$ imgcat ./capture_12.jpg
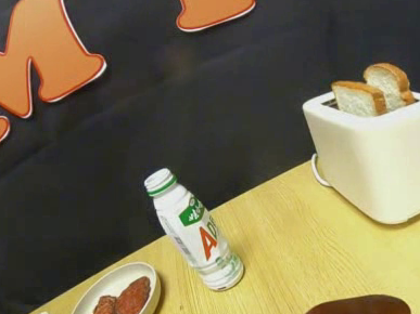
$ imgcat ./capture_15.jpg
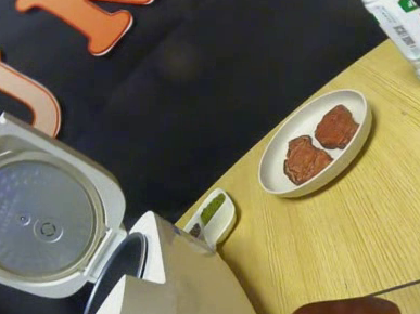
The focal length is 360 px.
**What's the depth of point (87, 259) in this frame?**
From the viewpoint of this photo, point (87, 259) is 483 mm away.

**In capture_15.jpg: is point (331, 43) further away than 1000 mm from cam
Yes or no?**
no

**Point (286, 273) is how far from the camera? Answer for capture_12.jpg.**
The z-distance from the camera to point (286, 273) is 411 mm.

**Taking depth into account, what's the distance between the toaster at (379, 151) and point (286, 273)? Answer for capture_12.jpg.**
A straight line from the toaster at (379, 151) to point (286, 273) would be 211 mm long.

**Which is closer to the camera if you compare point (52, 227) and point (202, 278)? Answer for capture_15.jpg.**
Checking point (52, 227) against point (202, 278), the one with less depth is point (202, 278).

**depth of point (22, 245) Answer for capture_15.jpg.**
The distance between the lens and point (22, 245) is 453 mm.

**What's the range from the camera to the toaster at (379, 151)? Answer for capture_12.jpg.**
The toaster at (379, 151) appears at a camera distance of 342 mm.

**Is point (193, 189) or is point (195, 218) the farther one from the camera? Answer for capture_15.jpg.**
Comparing point (195, 218) and point (193, 189), the more distant object is point (193, 189).

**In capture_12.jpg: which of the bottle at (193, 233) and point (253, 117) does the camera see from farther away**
Comparing point (253, 117) and the bottle at (193, 233), the more distant object is point (253, 117).

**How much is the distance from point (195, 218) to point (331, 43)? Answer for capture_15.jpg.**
Taking depth into account, point (195, 218) and point (331, 43) are 505 mm apart.

